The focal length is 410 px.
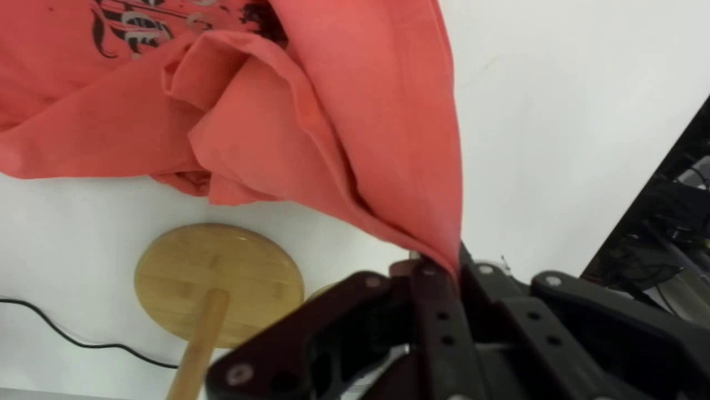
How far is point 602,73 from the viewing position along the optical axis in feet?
1.006

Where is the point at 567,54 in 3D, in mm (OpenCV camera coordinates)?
(154, -107, 298)

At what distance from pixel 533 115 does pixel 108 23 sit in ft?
1.013

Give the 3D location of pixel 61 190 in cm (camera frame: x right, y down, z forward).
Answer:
(-25.3, -0.9, 34.9)

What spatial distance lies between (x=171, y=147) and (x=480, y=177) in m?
0.250

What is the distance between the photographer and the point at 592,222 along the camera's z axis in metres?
0.388

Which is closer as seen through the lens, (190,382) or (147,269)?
(190,382)

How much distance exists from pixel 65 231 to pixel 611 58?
18.89 inches

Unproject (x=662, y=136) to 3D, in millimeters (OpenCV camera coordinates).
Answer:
(254, -53, 338)

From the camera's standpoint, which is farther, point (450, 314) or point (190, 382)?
point (190, 382)

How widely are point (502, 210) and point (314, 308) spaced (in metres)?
0.307

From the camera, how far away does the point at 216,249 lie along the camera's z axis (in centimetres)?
37.6

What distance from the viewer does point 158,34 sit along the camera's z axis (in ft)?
0.850

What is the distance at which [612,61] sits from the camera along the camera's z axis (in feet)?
0.988

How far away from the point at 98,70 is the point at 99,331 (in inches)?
12.41

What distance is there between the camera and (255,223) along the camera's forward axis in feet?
1.229

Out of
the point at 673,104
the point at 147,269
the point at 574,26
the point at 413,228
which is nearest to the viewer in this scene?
the point at 413,228

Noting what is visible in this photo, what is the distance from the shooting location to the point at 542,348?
0.284ft

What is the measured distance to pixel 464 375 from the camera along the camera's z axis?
0.077 meters

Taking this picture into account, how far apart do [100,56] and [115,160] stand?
7.3 centimetres

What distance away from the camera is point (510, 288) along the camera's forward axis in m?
0.118

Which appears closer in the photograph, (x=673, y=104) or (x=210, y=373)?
(x=210, y=373)

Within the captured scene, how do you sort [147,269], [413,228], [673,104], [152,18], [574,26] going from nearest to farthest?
[413,228], [152,18], [574,26], [673,104], [147,269]
